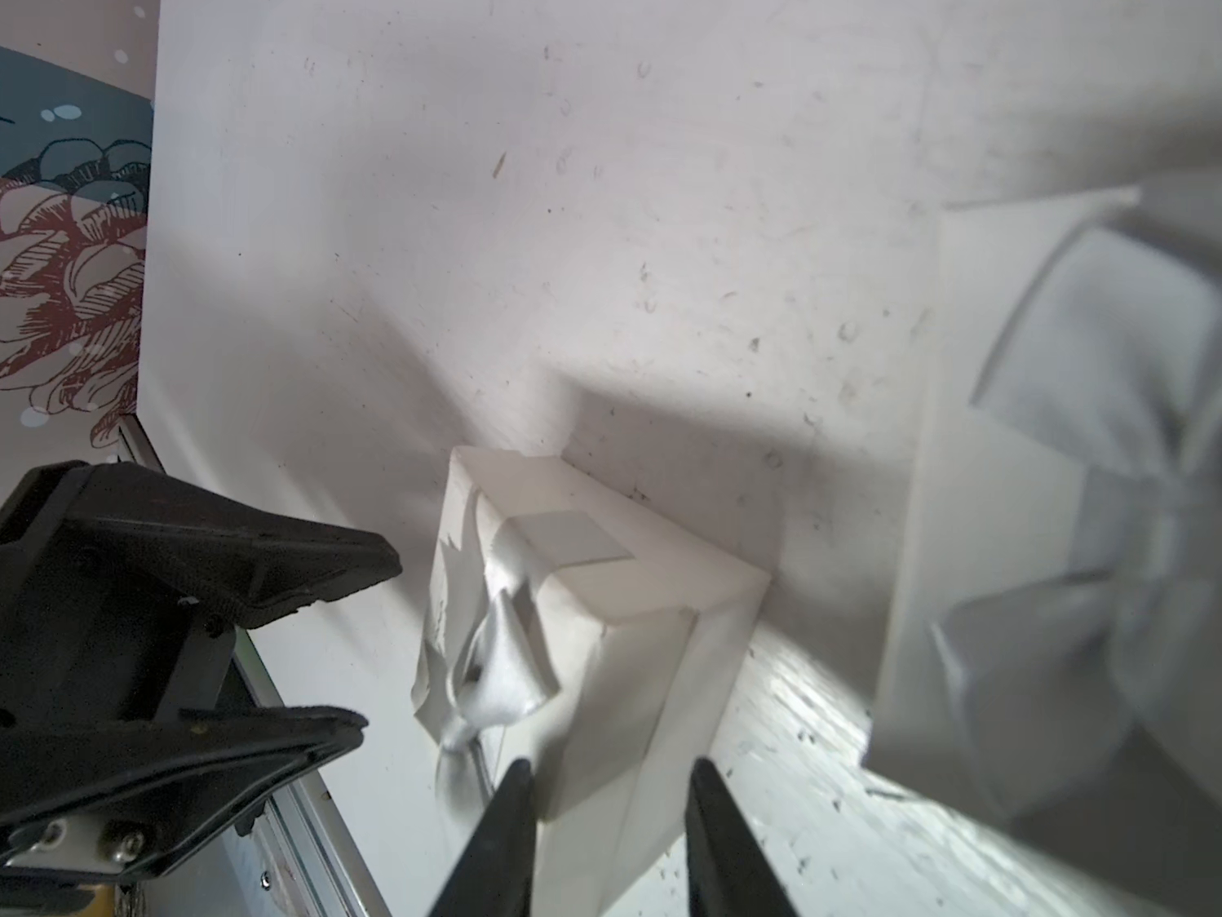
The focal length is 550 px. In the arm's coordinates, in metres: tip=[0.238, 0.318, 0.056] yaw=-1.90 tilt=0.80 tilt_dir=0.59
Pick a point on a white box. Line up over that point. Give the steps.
White box: pixel (643, 624)
Spot straight below the gripper: (628, 776)
Offset right in the image ≈ 0.005 m
Offset up in the image ≈ 0.027 m
Image right, in the arm's axes = (cos(yaw), sin(yaw)) = (cos(-1.90), sin(-1.90)) = (-0.323, -0.946)
Image up, in the arm's axes = (-sin(yaw), cos(yaw)) = (0.946, -0.323)
Move = offset right × image right + offset up × image up = 0.005 × (-0.323, -0.946) + 0.027 × (0.946, -0.323) = (0.024, -0.013) m
New position = tip + move = (0.238, 0.318) + (0.024, -0.013) = (0.262, 0.305) m
Length of the move = √(0.024² + (-0.013)²) = 0.027 m
Lined up already (within 0.02 m)? 0.027 ≥ 0.02, so no
